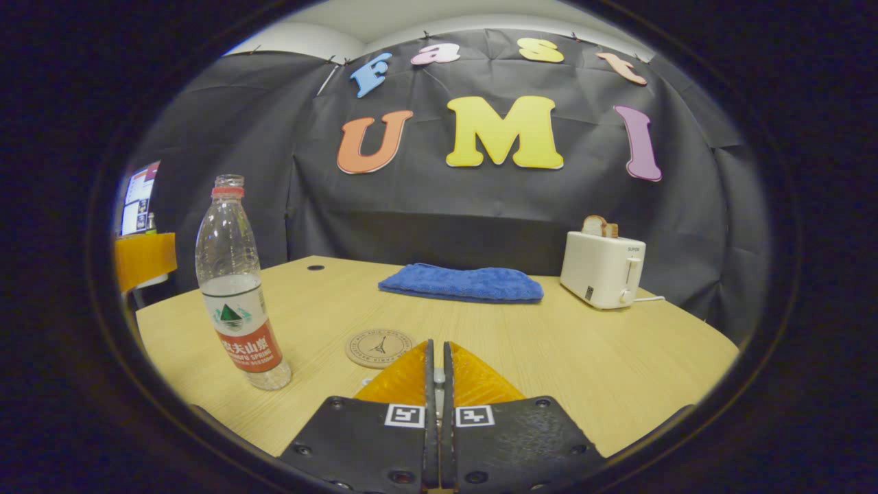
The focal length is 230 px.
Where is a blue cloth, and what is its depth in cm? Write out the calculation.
Location: (495, 285)
Opposite edges: (385, 279), (541, 288)
Size in pixels = √((541 − 385)² + (288 − 279)²) = 156 px
Actual size ≈ 36.1 cm
Distance = focal length × actual size ÷ size in pixels = 230 × 36.1 ÷ 156 = 53.2 cm
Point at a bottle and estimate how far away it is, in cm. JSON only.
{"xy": [245, 300], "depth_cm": 13.4}
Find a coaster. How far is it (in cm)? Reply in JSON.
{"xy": [376, 347], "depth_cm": 26.5}
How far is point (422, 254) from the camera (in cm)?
79.8
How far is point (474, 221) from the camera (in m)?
0.701
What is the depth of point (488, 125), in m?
0.607
